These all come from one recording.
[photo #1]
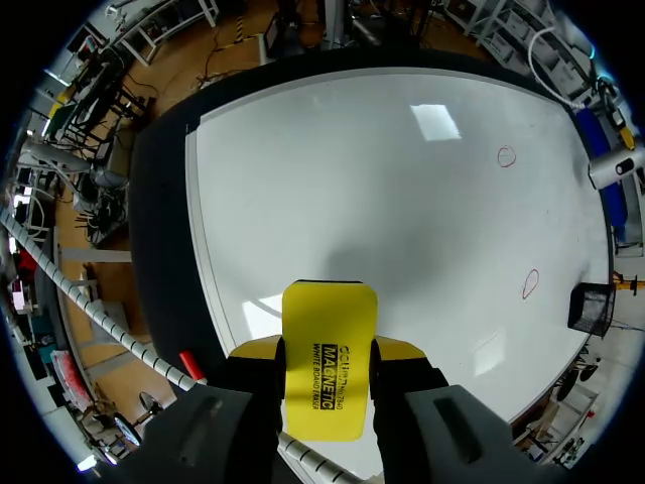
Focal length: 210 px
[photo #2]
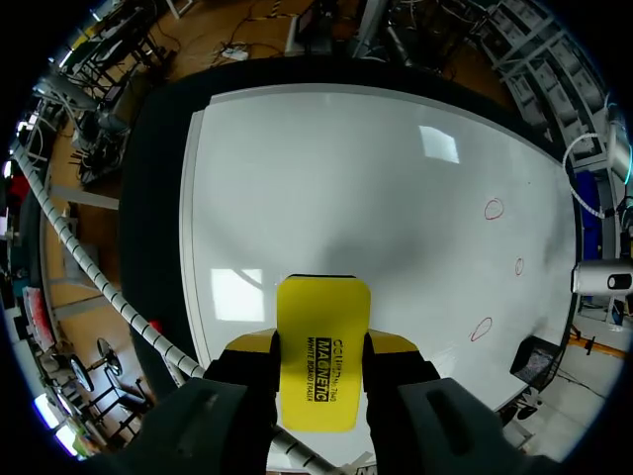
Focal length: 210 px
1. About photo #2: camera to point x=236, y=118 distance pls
19.1 centimetres
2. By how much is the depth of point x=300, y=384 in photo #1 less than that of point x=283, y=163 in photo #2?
10.0 centimetres
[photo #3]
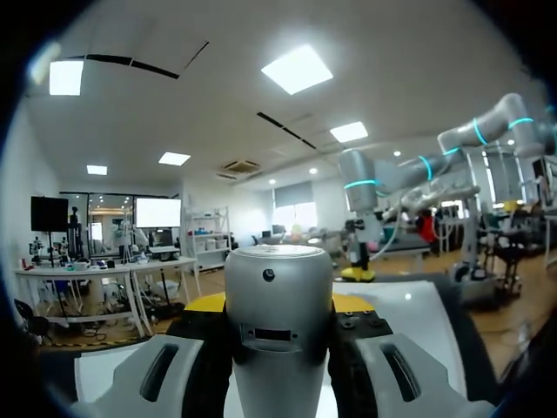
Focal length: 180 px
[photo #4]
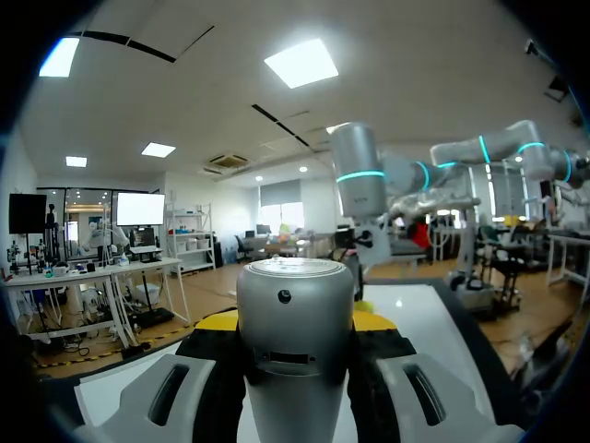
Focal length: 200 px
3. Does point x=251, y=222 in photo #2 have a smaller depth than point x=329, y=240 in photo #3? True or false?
true
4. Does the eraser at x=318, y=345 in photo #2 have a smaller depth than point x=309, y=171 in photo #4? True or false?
true
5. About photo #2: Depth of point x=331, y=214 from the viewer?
19.6 centimetres
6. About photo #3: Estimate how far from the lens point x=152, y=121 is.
191.1 centimetres
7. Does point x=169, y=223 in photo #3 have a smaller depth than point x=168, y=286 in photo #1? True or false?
false
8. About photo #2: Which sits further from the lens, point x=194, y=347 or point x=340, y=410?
point x=194, y=347
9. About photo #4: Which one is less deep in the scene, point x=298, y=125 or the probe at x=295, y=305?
the probe at x=295, y=305
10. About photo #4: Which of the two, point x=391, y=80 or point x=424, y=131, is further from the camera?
point x=424, y=131
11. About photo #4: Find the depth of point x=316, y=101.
221.0 centimetres
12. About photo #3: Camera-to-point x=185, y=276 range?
385.5 centimetres
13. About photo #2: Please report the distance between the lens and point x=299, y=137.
19.5 centimetres
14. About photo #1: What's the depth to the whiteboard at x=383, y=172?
18.7 centimetres
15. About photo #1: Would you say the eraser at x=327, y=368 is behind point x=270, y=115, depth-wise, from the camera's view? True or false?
false
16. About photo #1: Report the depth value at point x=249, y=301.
18.5 centimetres
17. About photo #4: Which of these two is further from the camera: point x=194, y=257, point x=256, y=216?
point x=256, y=216
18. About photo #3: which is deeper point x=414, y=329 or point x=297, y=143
point x=297, y=143
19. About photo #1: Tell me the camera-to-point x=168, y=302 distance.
19.2 centimetres
